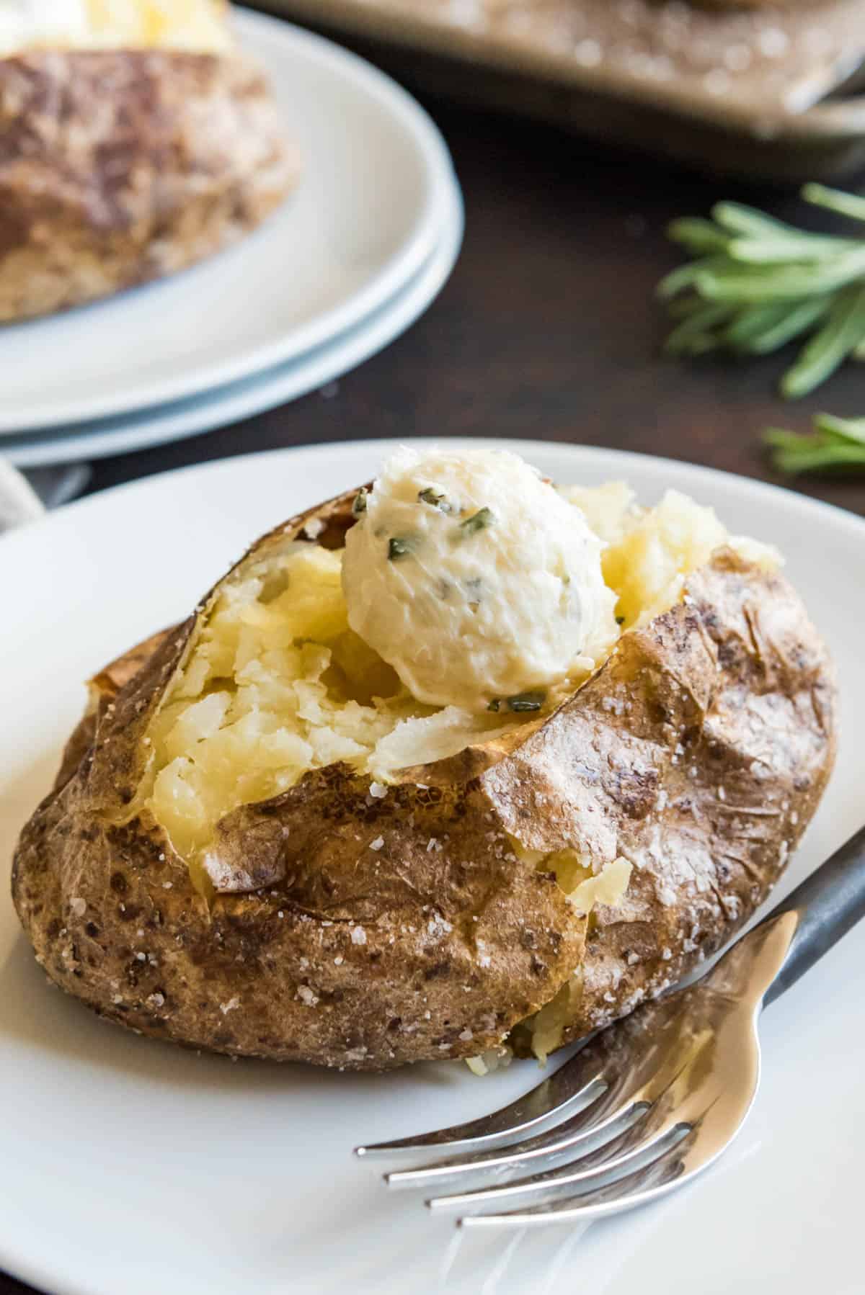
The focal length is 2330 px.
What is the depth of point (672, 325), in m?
0.591
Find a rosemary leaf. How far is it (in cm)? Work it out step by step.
Location: (790, 324)
Opposite edges: (751, 351), (830, 297)
Apparent size = √((830 − 751)² + (351 − 297)²) = 96 px
True size ≈ 2.3 cm
Distance from the camera = focal length × true size / apparent size = 2330 × 2.3 / 96 = 55.8 cm
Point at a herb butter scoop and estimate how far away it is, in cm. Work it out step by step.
Location: (475, 579)
Opposite edges: (376, 483), (584, 673)
Apparent size = √((584 − 376)² + (673 − 483)²) = 282 px
True size ≈ 3.9 cm
Distance from the camera = focal length × true size / apparent size = 2330 × 3.9 / 282 = 32.2 cm
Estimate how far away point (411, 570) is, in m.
0.323
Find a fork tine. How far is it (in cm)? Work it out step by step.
Location: (566, 1131)
Opposite edges: (389, 1185), (680, 1069)
Apparent size = √((680 − 389)² + (1185 − 1069)²) = 313 px
True size ≈ 4.2 cm
Distance from the camera = focal length × true size / apparent size = 2330 × 4.2 / 313 = 31.3 cm
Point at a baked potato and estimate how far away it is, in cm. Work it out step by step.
Location: (414, 807)
Opposite edges: (25, 917), (822, 652)
Apparent size = √((822 − 25)² + (917 − 652)²) = 840 px
True size ≈ 11.7 cm
Distance from the camera = focal length × true size / apparent size = 2330 × 11.7 / 840 = 32.5 cm
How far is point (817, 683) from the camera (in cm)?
36.1
